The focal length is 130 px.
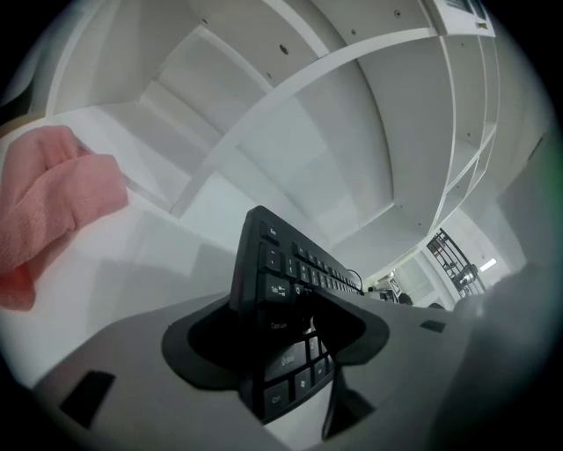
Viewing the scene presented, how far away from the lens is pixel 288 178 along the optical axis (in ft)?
1.18

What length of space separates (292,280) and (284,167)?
30.4 cm

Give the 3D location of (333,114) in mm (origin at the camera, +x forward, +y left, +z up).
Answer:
(246, -125, 258)

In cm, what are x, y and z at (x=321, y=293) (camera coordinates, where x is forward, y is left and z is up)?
(9.7, -3.3, -5.5)

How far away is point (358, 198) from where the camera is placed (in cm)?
44.9

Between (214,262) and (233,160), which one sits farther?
(233,160)

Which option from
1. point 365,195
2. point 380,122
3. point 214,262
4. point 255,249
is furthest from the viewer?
point 365,195

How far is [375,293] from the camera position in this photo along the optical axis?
0.908 feet

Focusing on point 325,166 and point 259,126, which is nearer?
point 259,126

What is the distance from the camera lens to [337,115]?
0.25m

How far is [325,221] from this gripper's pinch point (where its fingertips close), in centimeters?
44.2

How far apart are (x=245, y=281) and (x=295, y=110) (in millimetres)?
333

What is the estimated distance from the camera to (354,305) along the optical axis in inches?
2.85

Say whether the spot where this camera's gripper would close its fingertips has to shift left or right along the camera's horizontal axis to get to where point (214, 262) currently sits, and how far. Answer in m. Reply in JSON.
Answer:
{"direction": "left", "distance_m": 0.084}

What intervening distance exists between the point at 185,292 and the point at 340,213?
1.717 ft

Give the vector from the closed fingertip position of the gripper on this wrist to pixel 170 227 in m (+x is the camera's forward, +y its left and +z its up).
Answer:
(0.008, 0.125, 0.050)

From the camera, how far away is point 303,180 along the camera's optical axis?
1.218 feet

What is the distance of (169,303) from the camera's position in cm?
8.5

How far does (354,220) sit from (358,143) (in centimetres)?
33.9

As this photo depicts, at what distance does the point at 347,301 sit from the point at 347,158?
37.9 centimetres

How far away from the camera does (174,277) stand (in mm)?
99

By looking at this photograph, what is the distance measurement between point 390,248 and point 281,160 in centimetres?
61.1

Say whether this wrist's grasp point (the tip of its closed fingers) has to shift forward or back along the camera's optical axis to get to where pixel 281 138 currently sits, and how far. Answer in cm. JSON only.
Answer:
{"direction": "forward", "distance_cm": 17.4}

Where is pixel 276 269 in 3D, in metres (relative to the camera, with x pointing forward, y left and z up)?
(0.099, 0.003, -0.034)

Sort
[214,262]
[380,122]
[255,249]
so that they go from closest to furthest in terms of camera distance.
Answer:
[255,249] → [214,262] → [380,122]

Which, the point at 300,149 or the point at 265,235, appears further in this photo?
the point at 300,149

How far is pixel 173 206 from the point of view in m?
0.13
